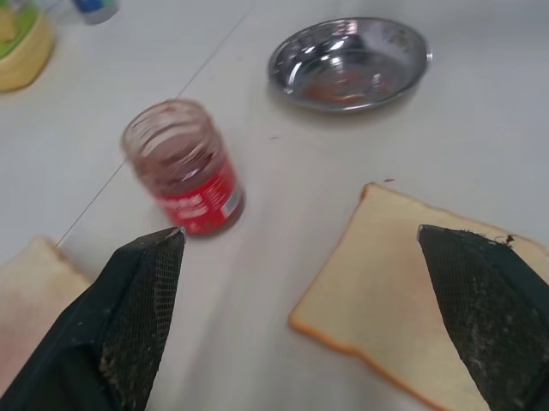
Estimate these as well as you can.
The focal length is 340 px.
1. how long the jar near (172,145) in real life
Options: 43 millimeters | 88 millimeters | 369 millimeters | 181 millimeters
88 millimeters
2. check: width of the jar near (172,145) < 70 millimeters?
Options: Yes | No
Yes
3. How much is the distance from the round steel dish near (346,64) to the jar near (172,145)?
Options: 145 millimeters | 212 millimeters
212 millimeters
